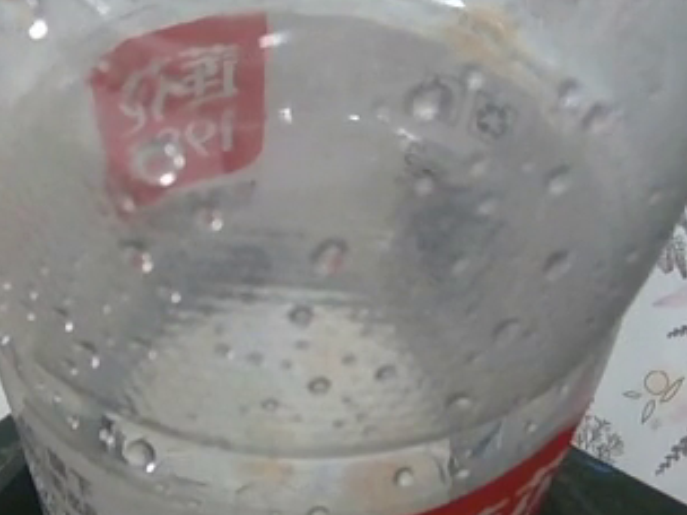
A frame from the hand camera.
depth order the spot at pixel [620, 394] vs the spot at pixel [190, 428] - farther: the spot at pixel [620, 394]
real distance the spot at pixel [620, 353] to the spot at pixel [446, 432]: 10 inches
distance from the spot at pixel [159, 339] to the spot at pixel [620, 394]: 10 inches
